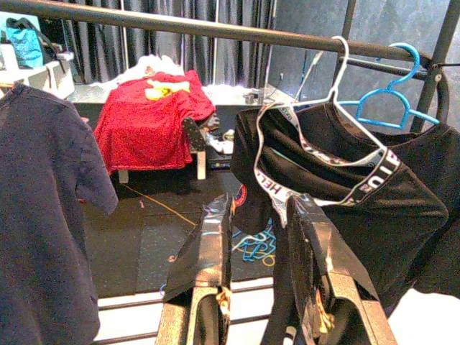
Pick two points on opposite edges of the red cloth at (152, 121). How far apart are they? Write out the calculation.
True span ≈ 49.9 cm
Endpoints: (97, 126), (205, 118)
Span in the image = √((205 − 97)² + (126 − 118)²) = 108 px
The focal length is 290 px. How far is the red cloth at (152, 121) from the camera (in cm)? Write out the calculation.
Depth = focal length × true span / span in the image = 290 × 49.9 / 108 = 134.0 cm
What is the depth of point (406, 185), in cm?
36.7
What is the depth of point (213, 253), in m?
0.072
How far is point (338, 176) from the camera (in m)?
0.427
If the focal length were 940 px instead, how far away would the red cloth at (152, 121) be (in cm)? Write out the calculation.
Depth = focal length × true span / span in the image = 940 × 49.9 / 108 = 434.3 cm
